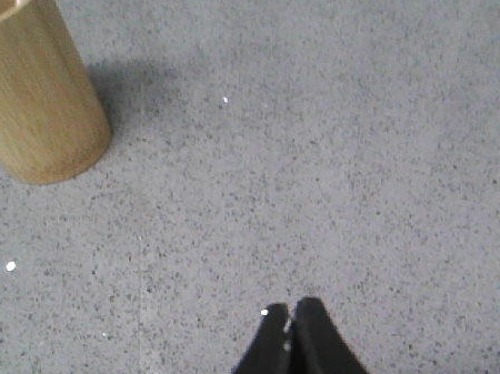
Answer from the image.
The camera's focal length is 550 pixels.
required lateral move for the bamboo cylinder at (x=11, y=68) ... left
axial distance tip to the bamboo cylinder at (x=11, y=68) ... 20.2 cm
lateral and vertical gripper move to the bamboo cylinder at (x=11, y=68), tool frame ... left: 15.4 cm, up: 3.0 cm
